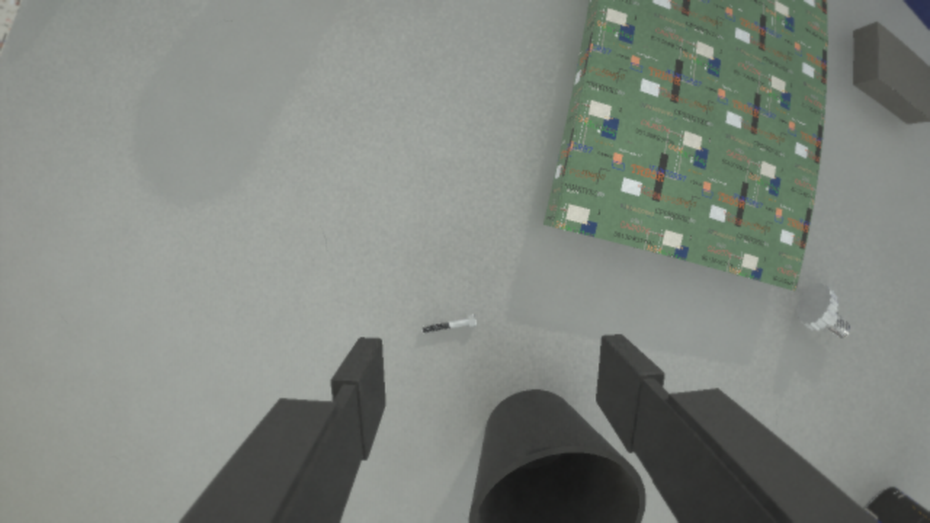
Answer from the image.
point 172,241 horizontal side vs hand:
Left
the bolt @ 821,311 left or right of hand:
Right
the book depth along approach from fingertips:
75 millimeters
